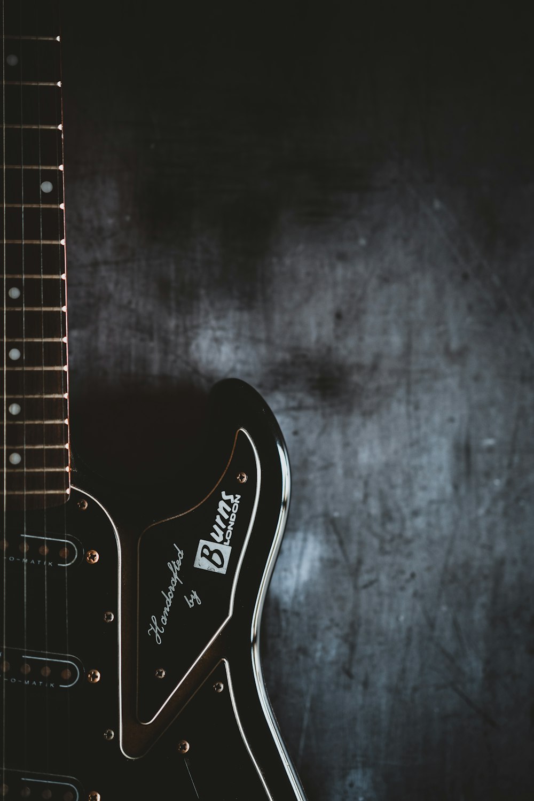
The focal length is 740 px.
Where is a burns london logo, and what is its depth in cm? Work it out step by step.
Position in the image: (220, 537)
Opposite edges: (208, 569), (232, 495)
Size in pixels = √((232 − 208)² + (569 − 495)²) = 78 px
Actual size ≈ 3.9 cm
Depth = focal length × actual size ÷ size in pixels = 740 × 3.9 ÷ 78 = 37.0 cm
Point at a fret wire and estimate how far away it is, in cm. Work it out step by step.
Position in the image: (38, 492)
Opposite edges: (6, 492), (69, 491)
Size in pixels = √((69 − 6)² + (492 − 491)²) = 63 px
Actual size ≈ 3.1 cm
Depth = focal length × actual size ÷ size in pixels = 740 × 3.1 ÷ 63 = 36.4 cm
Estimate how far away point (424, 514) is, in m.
0.478
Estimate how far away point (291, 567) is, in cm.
47.2
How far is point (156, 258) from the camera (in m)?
0.465
